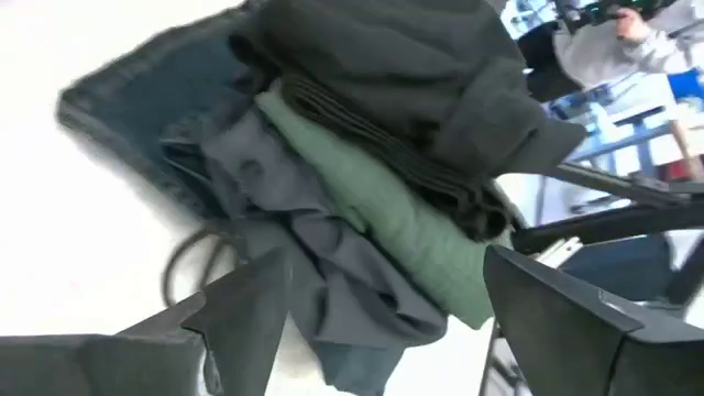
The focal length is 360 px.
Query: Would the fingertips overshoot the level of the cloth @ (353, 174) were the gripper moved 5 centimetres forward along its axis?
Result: No.
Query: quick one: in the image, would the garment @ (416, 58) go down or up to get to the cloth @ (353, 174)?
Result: Down.
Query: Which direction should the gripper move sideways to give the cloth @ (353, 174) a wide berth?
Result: Right.
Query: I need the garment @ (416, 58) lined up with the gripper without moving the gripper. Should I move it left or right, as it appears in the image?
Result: Left.
